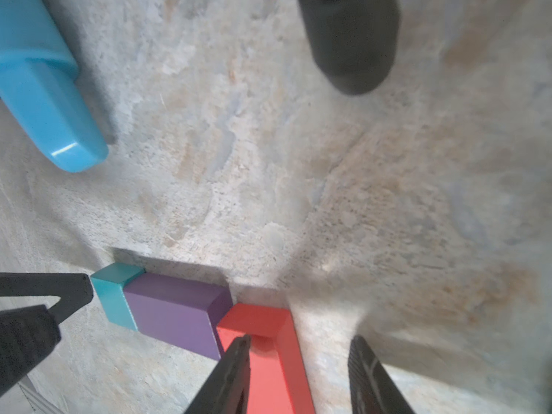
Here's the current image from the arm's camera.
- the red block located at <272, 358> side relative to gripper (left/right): Left.
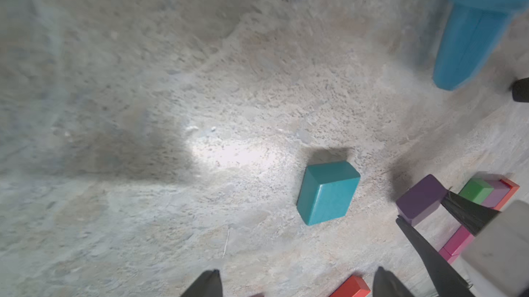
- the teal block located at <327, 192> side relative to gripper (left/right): Right.
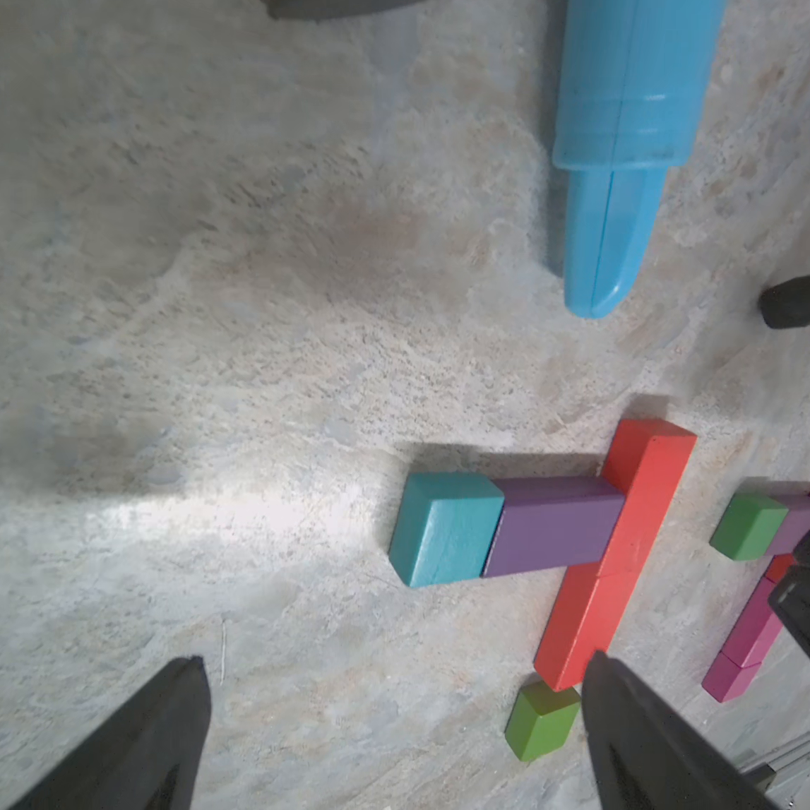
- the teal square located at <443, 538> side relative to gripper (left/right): Right.
